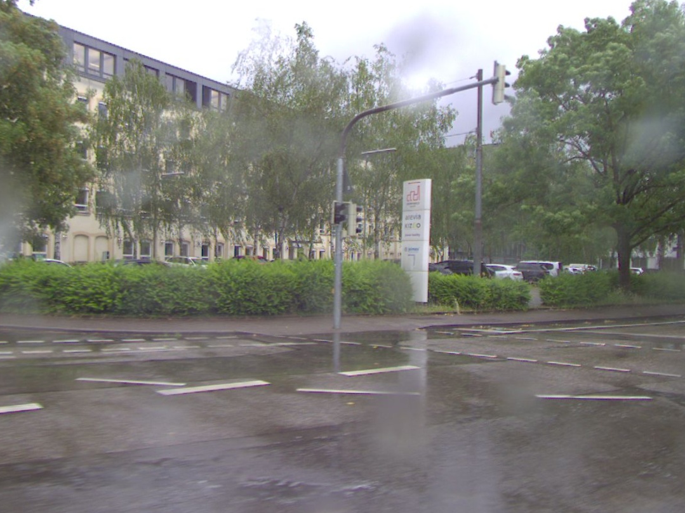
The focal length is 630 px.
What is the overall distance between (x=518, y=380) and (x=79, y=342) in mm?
11119

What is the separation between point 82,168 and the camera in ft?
72.0

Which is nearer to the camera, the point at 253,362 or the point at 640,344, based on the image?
the point at 640,344

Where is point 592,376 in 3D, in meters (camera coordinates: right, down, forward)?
(3.45, 1.63, 9.24)

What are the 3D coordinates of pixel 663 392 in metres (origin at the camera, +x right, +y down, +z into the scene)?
(3.87, 1.61, 8.21)

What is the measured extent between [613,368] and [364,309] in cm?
945

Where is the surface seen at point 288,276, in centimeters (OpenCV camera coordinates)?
(-152, 54, 1724)

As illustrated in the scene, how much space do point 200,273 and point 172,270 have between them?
2.46 ft

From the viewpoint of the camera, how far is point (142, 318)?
49.1 ft

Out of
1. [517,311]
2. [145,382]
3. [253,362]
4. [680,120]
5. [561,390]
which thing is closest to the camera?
[561,390]

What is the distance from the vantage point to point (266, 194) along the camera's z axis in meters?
26.2

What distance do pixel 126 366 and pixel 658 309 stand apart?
2087 cm

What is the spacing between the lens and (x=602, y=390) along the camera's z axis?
8.30 metres

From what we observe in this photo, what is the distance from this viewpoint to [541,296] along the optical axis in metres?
26.2

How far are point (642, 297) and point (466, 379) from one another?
82.6ft

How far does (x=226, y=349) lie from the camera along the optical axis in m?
16.3

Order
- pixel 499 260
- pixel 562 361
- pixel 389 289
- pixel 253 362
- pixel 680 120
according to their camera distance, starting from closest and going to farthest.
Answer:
1. pixel 562 361
2. pixel 253 362
3. pixel 389 289
4. pixel 680 120
5. pixel 499 260

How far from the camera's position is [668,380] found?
9.18 metres

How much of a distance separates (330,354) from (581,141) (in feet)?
59.0

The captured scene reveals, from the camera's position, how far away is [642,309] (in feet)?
84.3

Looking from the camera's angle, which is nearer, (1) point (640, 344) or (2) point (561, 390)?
(2) point (561, 390)

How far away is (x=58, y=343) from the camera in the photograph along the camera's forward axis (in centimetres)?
1537

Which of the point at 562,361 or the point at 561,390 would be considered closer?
the point at 561,390
